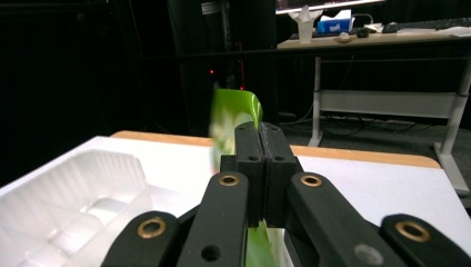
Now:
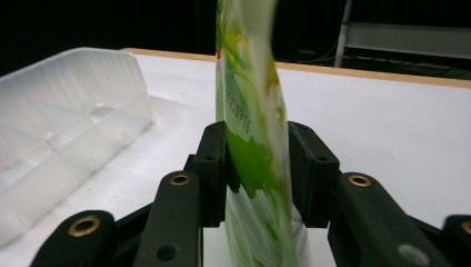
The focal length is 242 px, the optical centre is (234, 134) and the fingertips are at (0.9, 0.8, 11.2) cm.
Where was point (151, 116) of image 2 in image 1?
[151, 206]
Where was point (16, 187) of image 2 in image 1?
out of view
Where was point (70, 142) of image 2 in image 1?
[82, 247]
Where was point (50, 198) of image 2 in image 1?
out of view
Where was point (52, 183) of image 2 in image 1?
out of view
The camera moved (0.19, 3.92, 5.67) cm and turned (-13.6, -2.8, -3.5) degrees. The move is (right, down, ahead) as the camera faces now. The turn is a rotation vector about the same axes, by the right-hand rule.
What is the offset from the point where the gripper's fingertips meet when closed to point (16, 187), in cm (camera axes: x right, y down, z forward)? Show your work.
Same point in image 1: out of view, so can't triangulate
Depth by eye: about 20.0 cm
Right of the camera: about -18.2 cm
Down from the camera: about 4.4 cm
From the fingertips = (right, down, depth) - fingertips = (-18.2, 4.4, 20.0) - (0.9, 0.8, 11.2) = (-19.1, 3.6, 8.8) cm
Between the fingers? no
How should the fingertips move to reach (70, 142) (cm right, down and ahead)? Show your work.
Same point in image 1: (82, 247)
Lens distortion: small
Without the rotation = (82, 247) rotated by (13.6, 2.8, 3.5) degrees = (104, 173)
Shift in x = 104 - 70 = 34 px
Pixels from centre = 104 - 234 = -130 px
Depth = (focal length * move right - pixels from centre * move ahead) / shift = (242 * 0.19 - (-130) * 5.67) / 34 = (45.98 - (-737.1)) / 34 = 783.08 / 34 = 23.0 cm
Right of the camera: about -15.8 cm
Down from the camera: about 0.8 cm
From the fingertips = (right, down, depth) - fingertips = (-15.8, 0.8, 23.0) - (0.9, 0.8, 11.2) = (-16.7, 0.0, 11.8) cm
Between the fingers? no
